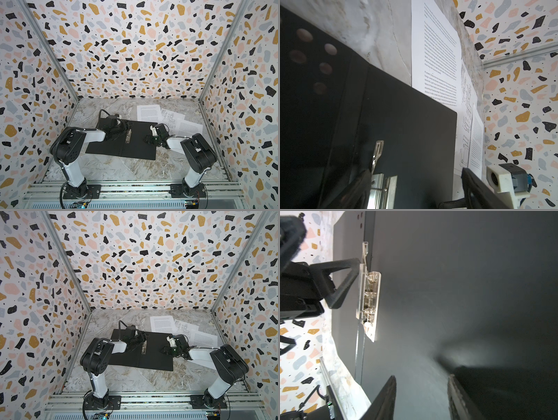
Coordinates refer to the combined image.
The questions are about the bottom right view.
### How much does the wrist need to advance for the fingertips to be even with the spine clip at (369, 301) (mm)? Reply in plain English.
Only counting the approach direction, the spine clip at (369, 301) is forward of the fingertip plane by 115mm.

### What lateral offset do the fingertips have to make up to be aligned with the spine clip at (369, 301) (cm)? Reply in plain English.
Centering the tool tip on the spine clip at (369, 301) calls for a sideways translation of 8.2cm left.

